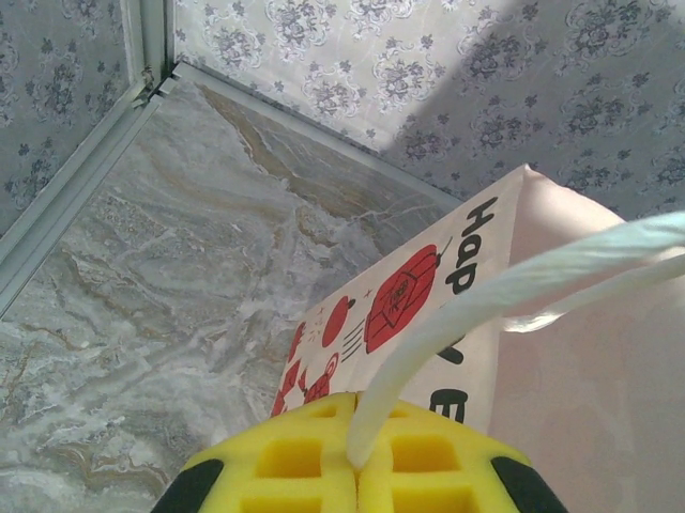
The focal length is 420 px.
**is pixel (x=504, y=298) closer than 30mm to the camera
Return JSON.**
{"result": false}

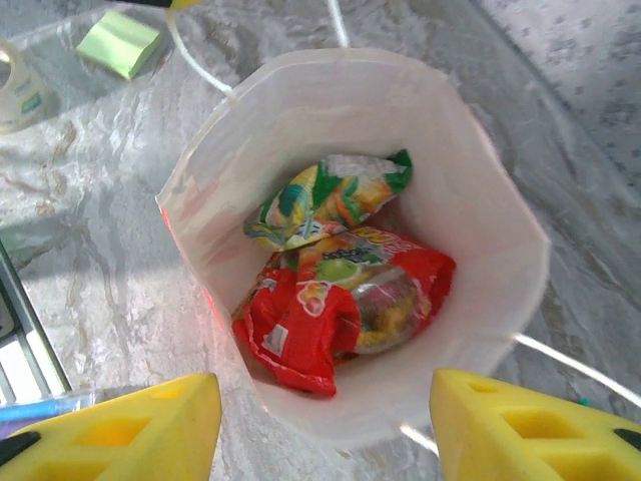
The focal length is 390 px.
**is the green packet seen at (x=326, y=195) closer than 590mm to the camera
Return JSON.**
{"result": true}

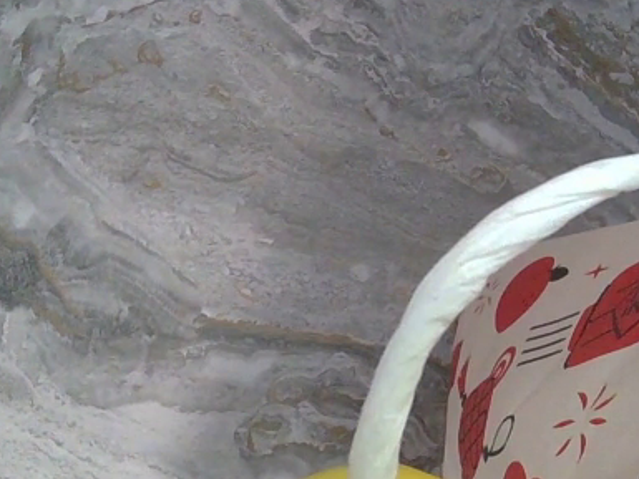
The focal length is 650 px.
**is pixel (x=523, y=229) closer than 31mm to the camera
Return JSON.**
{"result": false}

